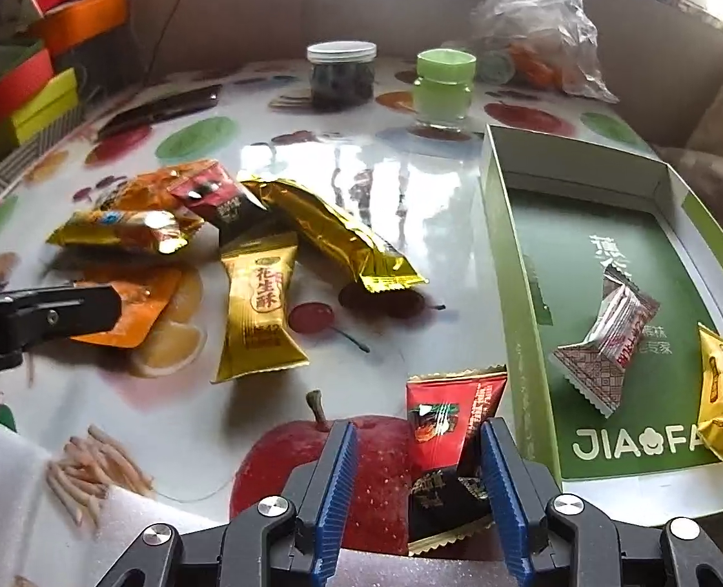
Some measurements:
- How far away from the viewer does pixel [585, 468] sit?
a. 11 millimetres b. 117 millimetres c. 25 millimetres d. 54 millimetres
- b
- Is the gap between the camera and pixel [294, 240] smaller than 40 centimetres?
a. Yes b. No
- a
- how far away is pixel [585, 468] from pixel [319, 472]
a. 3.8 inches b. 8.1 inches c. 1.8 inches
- a
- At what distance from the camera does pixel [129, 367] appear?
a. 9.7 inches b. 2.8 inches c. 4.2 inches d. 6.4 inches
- d
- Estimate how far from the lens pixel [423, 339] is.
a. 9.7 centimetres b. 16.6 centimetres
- b
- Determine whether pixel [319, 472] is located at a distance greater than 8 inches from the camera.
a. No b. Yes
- a
